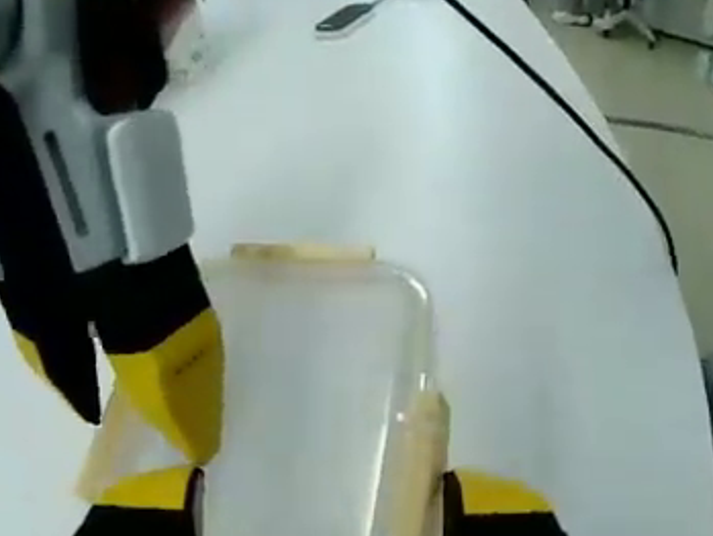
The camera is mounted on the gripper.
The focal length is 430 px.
the surface at (x=291, y=66) distance to camera (centimeters) = 47.1
foreground pick, the surface at (x=630, y=105) vs the surface at (x=334, y=15) = surface at (x=334, y=15)
distance the surface at (x=472, y=236) to the surface at (x=272, y=60) (centimeters) = 37.3
depth at the surface at (x=272, y=60) (centimeters) = 49.1
more remote of the surface at (x=170, y=240) and the surface at (x=472, y=236) = surface at (x=472, y=236)
